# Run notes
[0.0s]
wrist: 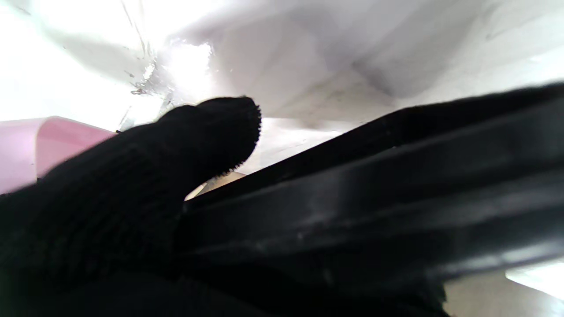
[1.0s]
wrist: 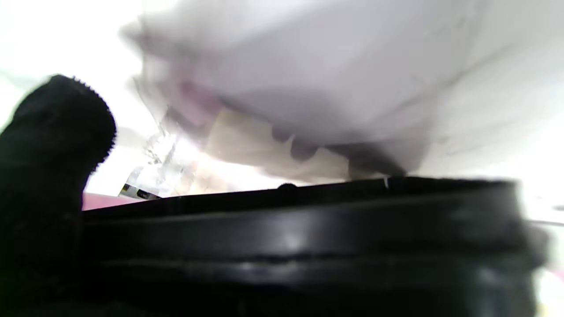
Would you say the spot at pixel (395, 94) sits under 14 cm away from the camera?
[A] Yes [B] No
A
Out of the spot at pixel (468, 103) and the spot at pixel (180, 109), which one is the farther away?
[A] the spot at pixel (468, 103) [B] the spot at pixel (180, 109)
B
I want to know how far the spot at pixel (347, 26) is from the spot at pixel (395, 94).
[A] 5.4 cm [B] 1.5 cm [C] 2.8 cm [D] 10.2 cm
C
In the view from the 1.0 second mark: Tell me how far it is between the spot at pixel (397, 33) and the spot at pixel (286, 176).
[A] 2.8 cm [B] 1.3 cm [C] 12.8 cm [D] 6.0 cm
C
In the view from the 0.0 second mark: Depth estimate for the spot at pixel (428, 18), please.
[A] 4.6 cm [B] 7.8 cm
B
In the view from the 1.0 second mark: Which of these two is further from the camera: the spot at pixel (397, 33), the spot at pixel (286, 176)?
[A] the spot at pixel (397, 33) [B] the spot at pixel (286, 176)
B
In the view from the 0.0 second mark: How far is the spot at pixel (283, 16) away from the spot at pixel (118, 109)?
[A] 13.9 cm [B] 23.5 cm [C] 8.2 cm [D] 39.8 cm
D
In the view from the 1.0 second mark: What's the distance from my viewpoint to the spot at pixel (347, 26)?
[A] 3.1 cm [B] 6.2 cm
B
